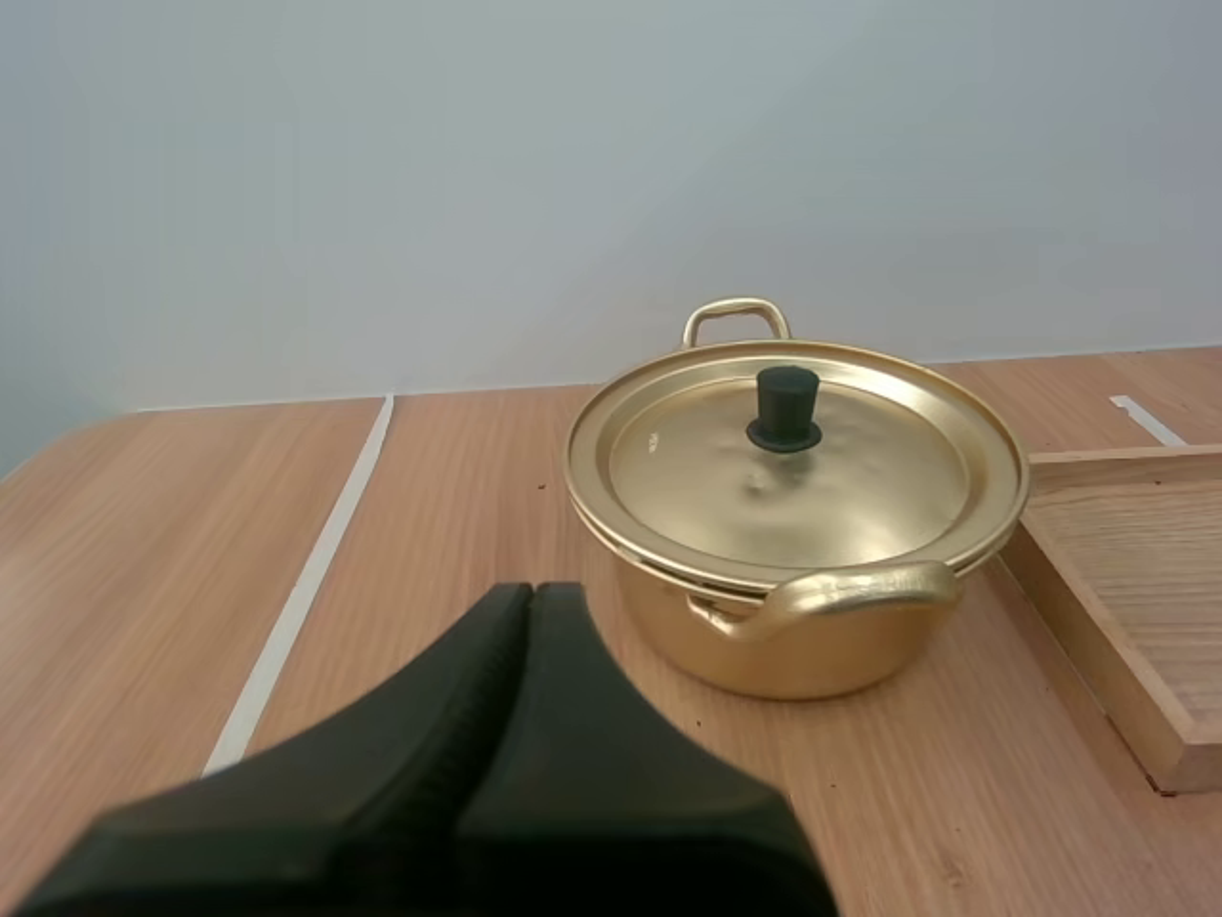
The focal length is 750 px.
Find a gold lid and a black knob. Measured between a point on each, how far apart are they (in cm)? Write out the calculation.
Gold lid: at (913, 476), depth ~ 26.6 cm
Black knob: at (787, 390), depth ~ 26.4 cm
Difference in the image plane ~ 5.5 cm
Depth difference = 26.6 - 26.4 = 0.2 cm
Distance = sqrt(difference in the image plane**2 + depth difference**2) = sqrt(5.5**2 + 0.2**2) = 5.5 cm
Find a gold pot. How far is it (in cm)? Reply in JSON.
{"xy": [795, 549], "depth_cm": 23.8}
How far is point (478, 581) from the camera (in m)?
0.340
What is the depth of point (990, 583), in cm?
32.1
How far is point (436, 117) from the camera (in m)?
0.410
